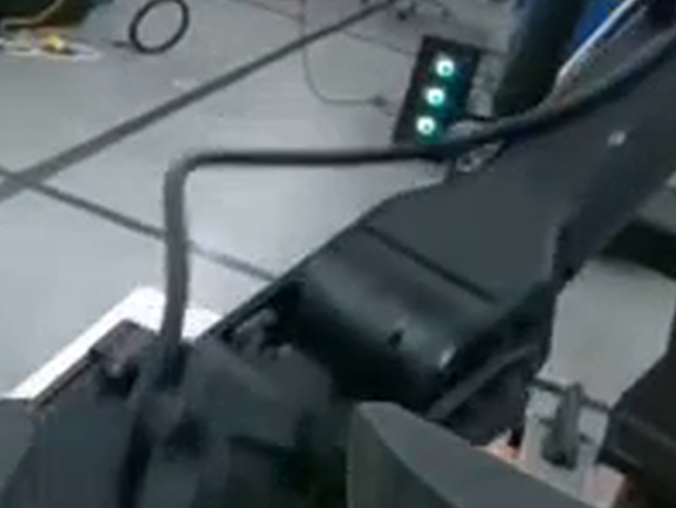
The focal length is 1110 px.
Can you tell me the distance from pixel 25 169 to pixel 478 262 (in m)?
3.152

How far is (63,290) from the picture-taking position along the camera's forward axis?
8.918 ft

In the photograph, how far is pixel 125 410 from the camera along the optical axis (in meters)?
0.291

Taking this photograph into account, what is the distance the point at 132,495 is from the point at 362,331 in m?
0.094

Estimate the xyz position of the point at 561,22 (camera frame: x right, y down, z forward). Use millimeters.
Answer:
(205, -222, 1133)

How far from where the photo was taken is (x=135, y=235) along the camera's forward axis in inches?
122.55

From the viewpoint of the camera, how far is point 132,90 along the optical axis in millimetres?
4321

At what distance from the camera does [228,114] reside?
4.368m

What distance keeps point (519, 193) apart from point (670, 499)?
346 millimetres

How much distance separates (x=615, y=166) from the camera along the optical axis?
0.396 m

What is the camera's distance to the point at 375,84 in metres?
5.223

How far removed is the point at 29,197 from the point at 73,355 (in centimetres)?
249.4

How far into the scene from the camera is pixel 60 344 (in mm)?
2481

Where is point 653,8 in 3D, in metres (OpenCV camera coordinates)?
(0.113, -0.091, 0.444)

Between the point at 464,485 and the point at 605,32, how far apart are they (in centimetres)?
38.7

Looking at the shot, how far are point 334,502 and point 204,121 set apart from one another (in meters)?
3.973

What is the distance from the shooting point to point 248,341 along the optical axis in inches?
13.63

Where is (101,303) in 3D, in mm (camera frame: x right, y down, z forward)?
(-589, 124, 2706)
